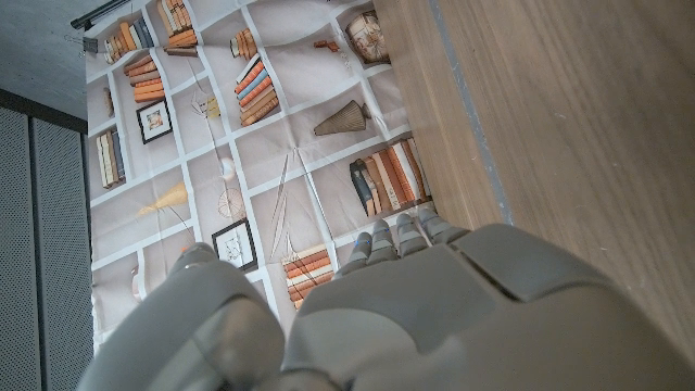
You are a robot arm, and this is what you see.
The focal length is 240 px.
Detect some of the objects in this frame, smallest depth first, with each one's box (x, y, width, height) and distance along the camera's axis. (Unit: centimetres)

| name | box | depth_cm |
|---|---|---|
| bookshelf print fabric backdrop | [85, 0, 325, 349] | 64.4 |
| black metal pole | [71, 0, 59, 30] | 78.6 |

